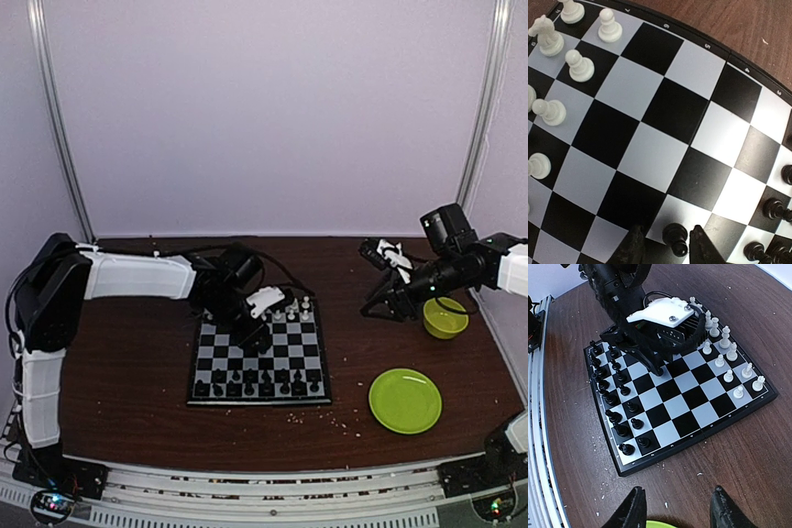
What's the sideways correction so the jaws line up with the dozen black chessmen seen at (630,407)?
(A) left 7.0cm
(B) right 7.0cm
A
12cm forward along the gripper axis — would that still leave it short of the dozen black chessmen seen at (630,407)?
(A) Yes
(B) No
A
